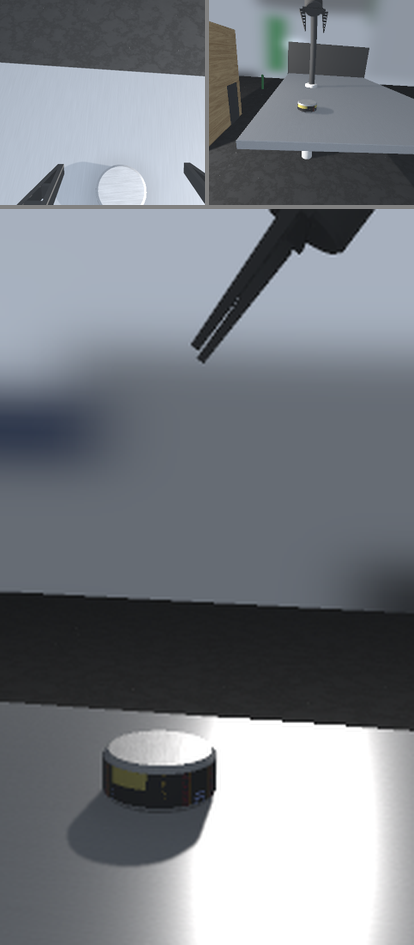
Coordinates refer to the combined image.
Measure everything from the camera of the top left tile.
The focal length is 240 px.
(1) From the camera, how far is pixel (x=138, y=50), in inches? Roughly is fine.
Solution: It's about 53 in away.
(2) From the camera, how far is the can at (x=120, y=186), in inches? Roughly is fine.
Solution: It's about 16 in away.
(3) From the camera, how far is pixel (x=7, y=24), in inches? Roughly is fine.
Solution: It's about 57 in away.
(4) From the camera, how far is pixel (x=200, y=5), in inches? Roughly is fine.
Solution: It's about 59 in away.
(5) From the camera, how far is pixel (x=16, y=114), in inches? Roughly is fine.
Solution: It's about 20 in away.
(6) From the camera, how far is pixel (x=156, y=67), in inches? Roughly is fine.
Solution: It's about 51 in away.
